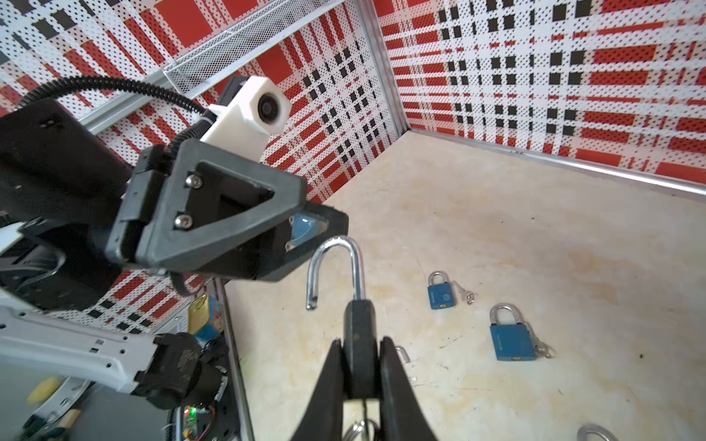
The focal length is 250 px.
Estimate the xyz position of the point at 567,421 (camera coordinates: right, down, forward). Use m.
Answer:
(0.228, 0.210, 0.268)

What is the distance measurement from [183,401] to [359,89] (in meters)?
0.785

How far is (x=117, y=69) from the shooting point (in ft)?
1.530

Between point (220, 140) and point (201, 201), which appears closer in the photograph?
point (201, 201)

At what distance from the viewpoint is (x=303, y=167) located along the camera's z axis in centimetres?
74.5

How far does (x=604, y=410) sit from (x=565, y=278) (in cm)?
14.9

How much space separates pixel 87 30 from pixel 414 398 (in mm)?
703

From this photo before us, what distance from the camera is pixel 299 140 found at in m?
0.707

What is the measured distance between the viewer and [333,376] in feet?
0.244

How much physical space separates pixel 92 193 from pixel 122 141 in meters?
0.483

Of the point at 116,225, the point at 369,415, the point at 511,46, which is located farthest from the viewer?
the point at 511,46

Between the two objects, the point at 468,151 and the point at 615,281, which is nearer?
the point at 615,281

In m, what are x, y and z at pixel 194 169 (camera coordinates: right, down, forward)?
(-0.087, -0.023, 0.132)

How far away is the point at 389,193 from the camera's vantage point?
64.4 cm

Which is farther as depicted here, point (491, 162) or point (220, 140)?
point (491, 162)

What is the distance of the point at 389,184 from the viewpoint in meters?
0.669

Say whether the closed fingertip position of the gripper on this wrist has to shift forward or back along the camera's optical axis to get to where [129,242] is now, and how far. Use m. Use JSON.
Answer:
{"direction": "forward", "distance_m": 0.031}

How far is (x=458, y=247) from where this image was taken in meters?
0.461

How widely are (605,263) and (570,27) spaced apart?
1.145 feet

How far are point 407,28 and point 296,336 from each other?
0.717m

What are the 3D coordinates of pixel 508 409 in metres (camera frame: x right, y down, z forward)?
(0.178, 0.216, 0.293)

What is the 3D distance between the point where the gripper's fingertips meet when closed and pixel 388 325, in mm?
352

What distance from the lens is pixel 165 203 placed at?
12.7cm

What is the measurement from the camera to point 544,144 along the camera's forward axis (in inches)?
21.66

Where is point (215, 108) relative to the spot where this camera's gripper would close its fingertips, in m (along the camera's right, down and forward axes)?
(-0.105, -0.125, 0.090)

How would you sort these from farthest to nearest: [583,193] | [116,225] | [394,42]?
[394,42] > [583,193] > [116,225]

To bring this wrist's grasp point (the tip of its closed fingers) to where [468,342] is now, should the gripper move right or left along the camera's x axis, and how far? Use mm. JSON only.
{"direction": "right", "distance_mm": 159}
